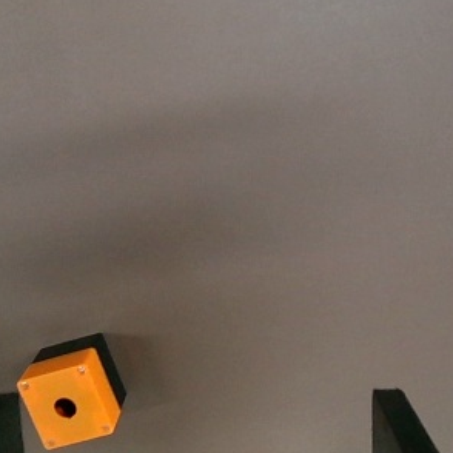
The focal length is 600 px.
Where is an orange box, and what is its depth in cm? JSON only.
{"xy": [73, 393], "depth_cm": 56.7}
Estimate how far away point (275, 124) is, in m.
0.557
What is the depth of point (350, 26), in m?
0.531
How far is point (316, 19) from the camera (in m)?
0.531
